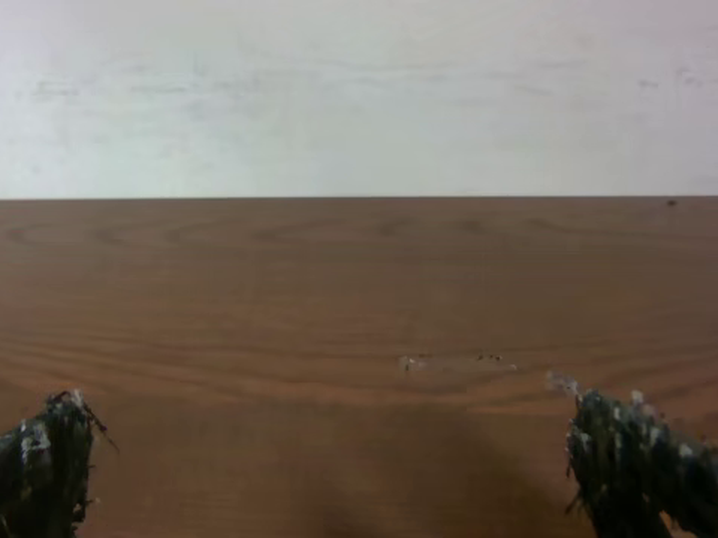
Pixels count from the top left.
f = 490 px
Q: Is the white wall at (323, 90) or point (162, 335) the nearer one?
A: Point (162, 335).
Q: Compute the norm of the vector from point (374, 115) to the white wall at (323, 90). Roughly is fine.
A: 7 centimeters.
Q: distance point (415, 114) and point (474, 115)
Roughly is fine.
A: 7 centimeters.
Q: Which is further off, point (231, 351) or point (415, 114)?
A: Point (415, 114).
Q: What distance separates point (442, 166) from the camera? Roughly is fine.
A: 59 centimeters.
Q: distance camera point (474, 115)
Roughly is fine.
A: 56 centimeters.
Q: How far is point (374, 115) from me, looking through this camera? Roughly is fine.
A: 57 centimeters.
